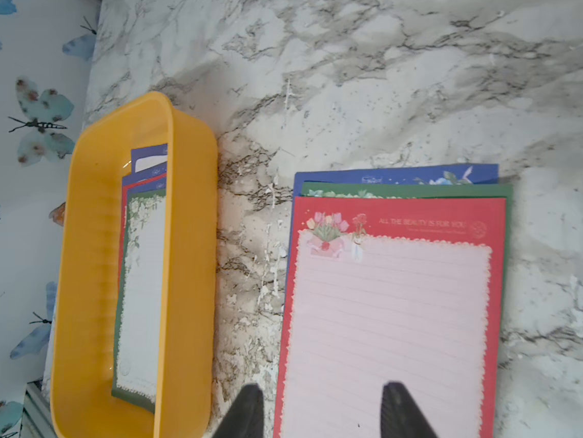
1. left or right: which way does the yellow plastic tray at (113, 435) go to reach the stationery paper at (397, 266)?
[A] right
[B] left
A
2. Toward the stationery paper at (397, 266): does the yellow plastic tray at (113, 435) go closer to the camera or farther from the camera?
[A] closer
[B] farther
A
3. To put the yellow plastic tray at (113, 435) at the stationery paper at (397, 266), which way in the frame must it move? Select up or down.
[A] down
[B] up
B
